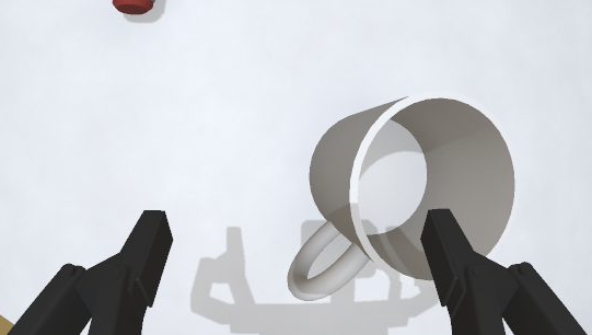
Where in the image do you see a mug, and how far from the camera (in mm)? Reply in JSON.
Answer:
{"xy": [407, 183], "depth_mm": 228}

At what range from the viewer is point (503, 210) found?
0.149 metres

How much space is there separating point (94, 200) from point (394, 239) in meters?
0.179

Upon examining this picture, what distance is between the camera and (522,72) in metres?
0.240

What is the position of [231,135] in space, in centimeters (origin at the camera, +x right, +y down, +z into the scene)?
(-3.7, -1.9, 21.8)

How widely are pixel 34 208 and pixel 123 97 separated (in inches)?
3.65

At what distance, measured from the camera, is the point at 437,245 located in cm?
10.6

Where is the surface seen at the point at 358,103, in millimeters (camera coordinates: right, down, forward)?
(37, -39, 226)

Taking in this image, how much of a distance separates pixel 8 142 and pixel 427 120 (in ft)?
0.834

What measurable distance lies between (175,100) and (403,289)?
18.5 cm

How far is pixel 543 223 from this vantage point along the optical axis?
0.815 ft

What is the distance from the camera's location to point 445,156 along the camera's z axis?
0.200 meters

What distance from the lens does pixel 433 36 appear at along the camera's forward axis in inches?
9.07

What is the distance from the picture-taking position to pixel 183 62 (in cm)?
21.2

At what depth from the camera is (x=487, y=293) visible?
8.3cm
